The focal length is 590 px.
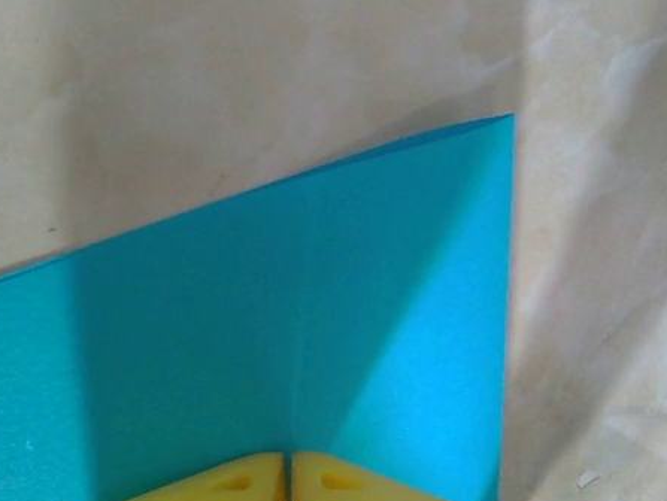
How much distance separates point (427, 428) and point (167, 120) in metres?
0.08

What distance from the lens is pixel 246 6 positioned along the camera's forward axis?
67 mm

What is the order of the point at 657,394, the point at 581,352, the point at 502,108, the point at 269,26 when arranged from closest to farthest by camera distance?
the point at 269,26 → the point at 502,108 → the point at 581,352 → the point at 657,394

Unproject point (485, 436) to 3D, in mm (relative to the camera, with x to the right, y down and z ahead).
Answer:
(32, 39, 125)

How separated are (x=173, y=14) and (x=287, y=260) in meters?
0.04

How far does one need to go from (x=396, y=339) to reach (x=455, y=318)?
1.4 cm

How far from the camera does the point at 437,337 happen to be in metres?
0.11

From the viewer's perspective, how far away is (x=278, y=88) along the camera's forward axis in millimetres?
73

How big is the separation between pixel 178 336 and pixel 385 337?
0.122ft

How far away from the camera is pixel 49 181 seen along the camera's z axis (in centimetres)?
5.9

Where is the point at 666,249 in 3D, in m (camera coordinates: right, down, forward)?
(0.082, 0.000, 0.152)

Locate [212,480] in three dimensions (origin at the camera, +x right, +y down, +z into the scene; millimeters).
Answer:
(-16, 31, 77)

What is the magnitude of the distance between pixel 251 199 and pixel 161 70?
0.064 ft

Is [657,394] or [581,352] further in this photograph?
[657,394]

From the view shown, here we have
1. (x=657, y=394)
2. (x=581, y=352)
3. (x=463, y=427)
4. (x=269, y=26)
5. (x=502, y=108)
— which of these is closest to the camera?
(x=269, y=26)

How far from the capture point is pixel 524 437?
0.14 m

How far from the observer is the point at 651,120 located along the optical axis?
0.423ft

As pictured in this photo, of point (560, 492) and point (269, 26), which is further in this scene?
point (560, 492)

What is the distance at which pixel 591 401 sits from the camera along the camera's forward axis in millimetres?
152

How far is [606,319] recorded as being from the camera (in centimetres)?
14.3

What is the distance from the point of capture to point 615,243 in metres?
0.14

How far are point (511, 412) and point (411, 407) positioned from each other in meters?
0.03

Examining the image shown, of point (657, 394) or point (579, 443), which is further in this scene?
point (657, 394)
